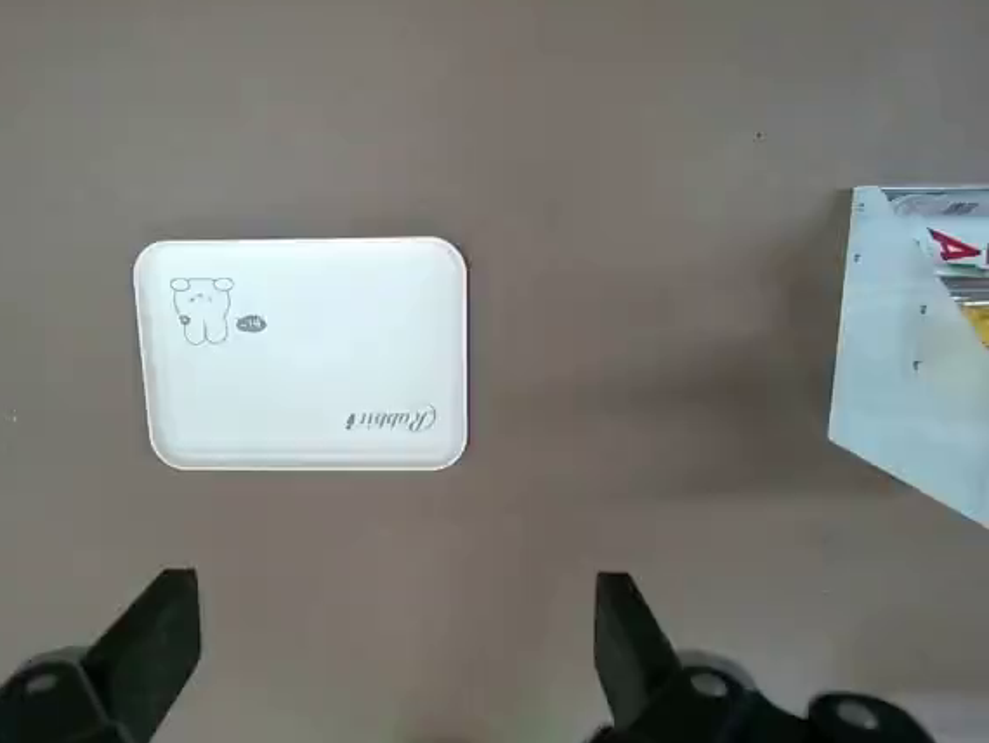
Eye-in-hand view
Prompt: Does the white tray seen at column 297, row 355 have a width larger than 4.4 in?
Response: yes

